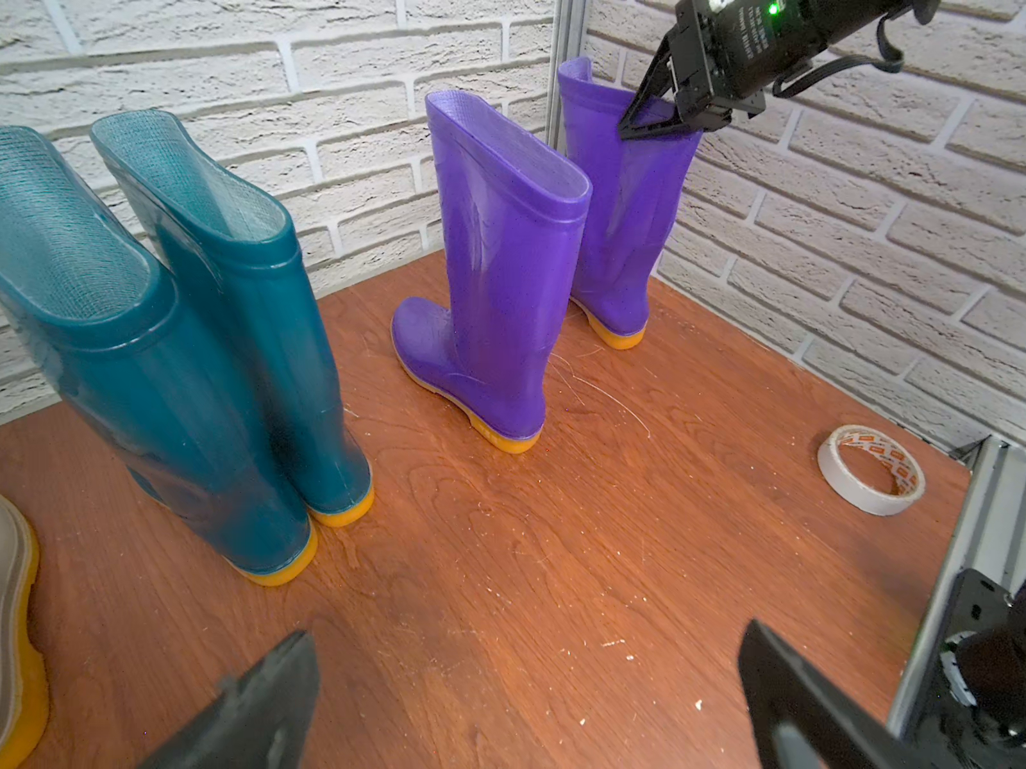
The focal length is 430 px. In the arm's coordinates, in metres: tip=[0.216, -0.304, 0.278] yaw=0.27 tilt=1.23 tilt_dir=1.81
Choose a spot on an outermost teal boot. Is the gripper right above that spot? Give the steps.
Outermost teal boot: pixel (222, 233)
Spot straight below the gripper: (501, 768)
Error right in the image ≈ -0.143 m
Error up in the image ≈ 0.159 m
Image right, in the arm's axes = (cos(yaw), sin(yaw)) = (cos(0.27), sin(0.27)) = (0.964, 0.267)
Image up, in the arm's axes = (-sin(yaw), cos(yaw)) = (-0.267, 0.964)
Move = error right × image right + error up × image up = -0.143 × (0.964, 0.267) + 0.159 × (-0.267, 0.964) = (-0.180, 0.115) m
Goal = tip + move = (0.216, -0.304) + (-0.180, 0.115) = (0.036, -0.189) m
Length of the move = √((-0.180)² + 0.115²) = 0.214 m
Lined up (within 0.02 m)? 0.214 ≥ 0.02, so no
